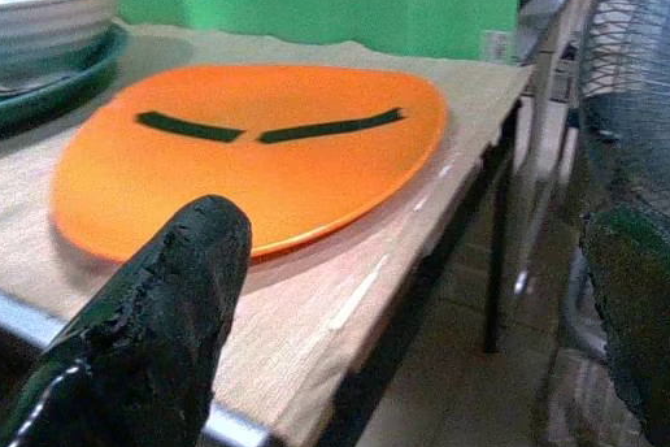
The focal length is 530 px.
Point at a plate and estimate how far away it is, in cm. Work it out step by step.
Pixel: (308, 146)
Endpoints: (57, 167), (431, 153)
Span in the image = √((431 − 57)² + (167 − 153)²) = 374 px
Real span ≈ 20.4 cm
Depth = focal length × real span / span in the image = 530 × 20.4 / 374 = 28.9 cm
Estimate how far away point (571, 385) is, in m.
0.488
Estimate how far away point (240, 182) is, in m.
0.274
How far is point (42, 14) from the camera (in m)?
0.344
